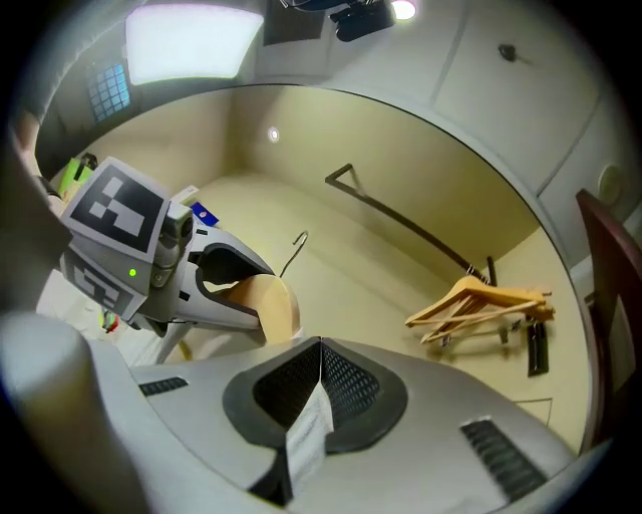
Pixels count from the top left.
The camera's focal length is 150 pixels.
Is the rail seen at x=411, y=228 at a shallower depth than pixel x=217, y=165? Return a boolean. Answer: True
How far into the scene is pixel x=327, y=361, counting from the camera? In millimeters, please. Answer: The depth is 93 millimeters.
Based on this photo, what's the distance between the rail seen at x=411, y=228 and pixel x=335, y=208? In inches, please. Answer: My estimate is 19.3 inches.
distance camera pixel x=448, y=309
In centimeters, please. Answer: Roughly 42.4 centimeters from the viewpoint.
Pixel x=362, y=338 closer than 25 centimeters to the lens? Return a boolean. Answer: False
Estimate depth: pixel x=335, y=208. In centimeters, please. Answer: Estimated at 85.5 centimeters.
